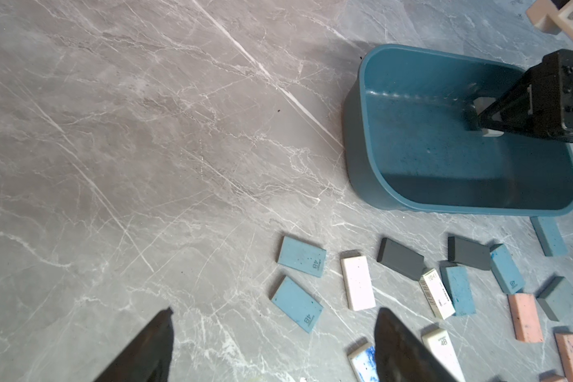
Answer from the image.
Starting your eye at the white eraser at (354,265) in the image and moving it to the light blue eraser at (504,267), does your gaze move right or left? right
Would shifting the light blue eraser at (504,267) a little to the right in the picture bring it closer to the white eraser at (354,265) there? no
